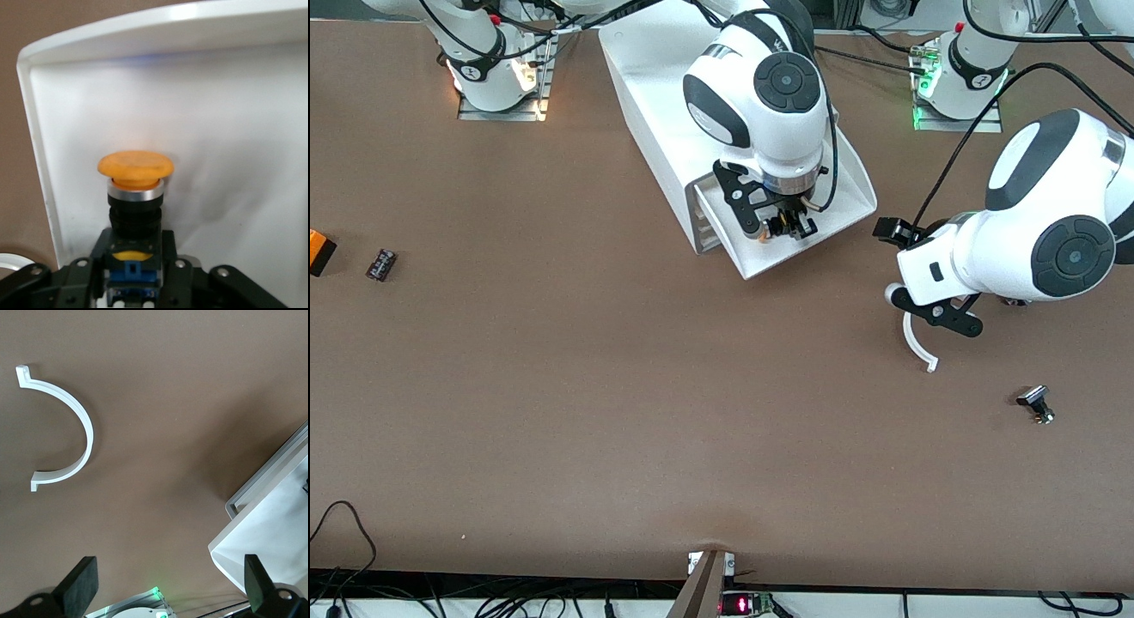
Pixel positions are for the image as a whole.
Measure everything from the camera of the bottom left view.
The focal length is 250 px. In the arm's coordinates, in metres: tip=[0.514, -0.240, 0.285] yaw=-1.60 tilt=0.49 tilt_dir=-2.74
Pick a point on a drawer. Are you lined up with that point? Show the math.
Drawer: at (289, 522)
Where the gripper would land: (141, 418)
Gap right in the image: about 0.186 m
Gap up in the image: about -0.116 m
Image right, in the arm's axes = (cos(yaw), sin(yaw)) = (cos(-1.60), sin(-1.60)) = (-0.029, -1.000)
Image up, in the arm's axes = (-sin(yaw), cos(yaw)) = (1.000, -0.029)
Move = gap right * image right + gap up * image up = 0.186 * (-0.029, -1.000) + (-0.116) * (1.000, -0.029) = (-0.121, -0.183) m
Goal = tip + move = (0.514, -0.240) + (-0.121, -0.183) = (0.393, -0.423) m
Length of the move = sqrt((-0.121)^2 + (-0.183)^2) = 0.219 m
Lined up (within 0.02 m)? 0.219 >= 0.02, so no
